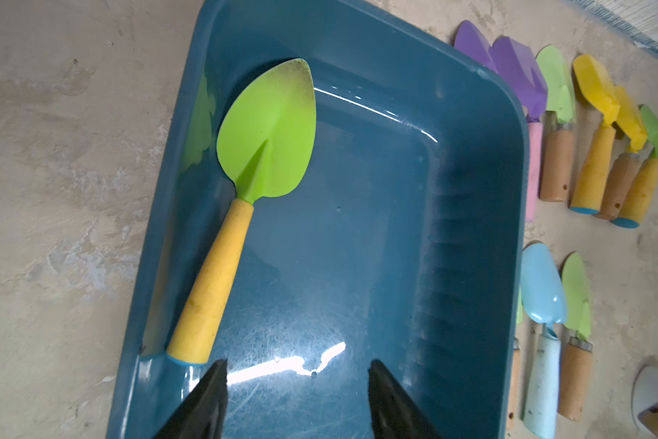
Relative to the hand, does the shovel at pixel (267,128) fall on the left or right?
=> Left
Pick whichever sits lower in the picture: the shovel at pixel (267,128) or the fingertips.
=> The fingertips
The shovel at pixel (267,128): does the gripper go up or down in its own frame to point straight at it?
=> Up
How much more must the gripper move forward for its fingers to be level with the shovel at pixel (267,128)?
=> 126 mm
